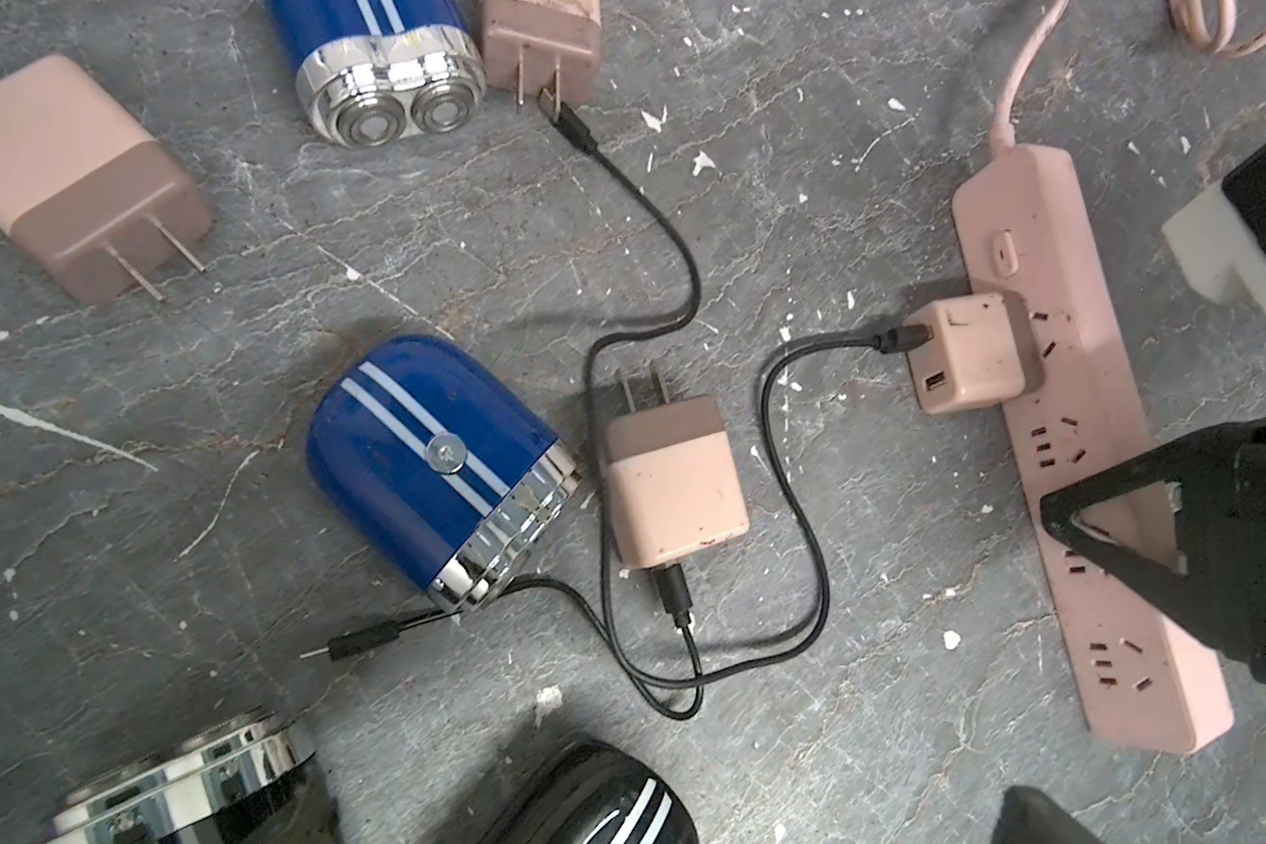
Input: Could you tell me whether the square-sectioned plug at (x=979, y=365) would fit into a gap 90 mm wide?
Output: Yes.
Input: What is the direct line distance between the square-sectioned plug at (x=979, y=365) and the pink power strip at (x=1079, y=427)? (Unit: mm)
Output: 46 mm.
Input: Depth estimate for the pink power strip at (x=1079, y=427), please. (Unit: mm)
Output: 265 mm.
